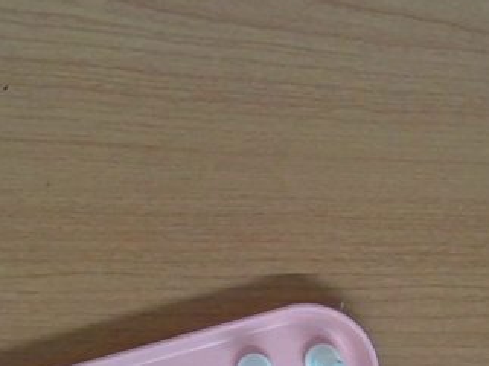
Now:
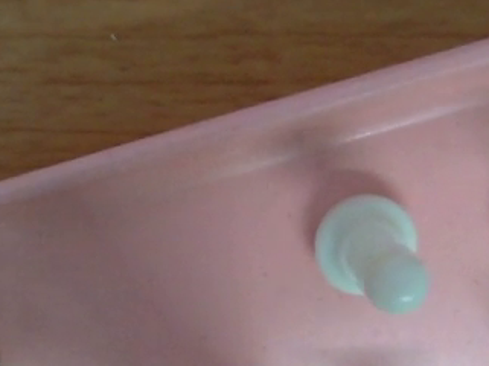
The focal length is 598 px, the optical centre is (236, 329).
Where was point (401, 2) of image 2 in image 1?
[262, 291]
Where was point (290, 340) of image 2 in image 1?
out of view
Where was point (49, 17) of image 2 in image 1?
[145, 295]
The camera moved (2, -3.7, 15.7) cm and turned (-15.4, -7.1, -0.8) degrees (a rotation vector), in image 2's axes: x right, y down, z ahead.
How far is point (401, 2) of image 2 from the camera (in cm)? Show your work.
Same point in image 1: (262, 291)
Lens distortion: small
Corrected for the turn = (262, 291) rotated by (15.4, 7.1, 0.8) degrees = (343, 122)
Parallax in y = 122 − 2 = 120 px
Pixels from centre = 122 − 329 = -207 px
Depth = (focal length × move down − pixels from centre × move ahead) ÷ parallax = (598 × (-3.7) − (-207) × 15.7) ÷ 120 = (-2212.6 − (-3249.9)) ÷ 120 = 1037.3 ÷ 120 = 8.6 cm
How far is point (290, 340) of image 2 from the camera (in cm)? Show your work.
Same point in image 1: out of view, so can't triangulate
Estimated depth ≈ 10.3 cm
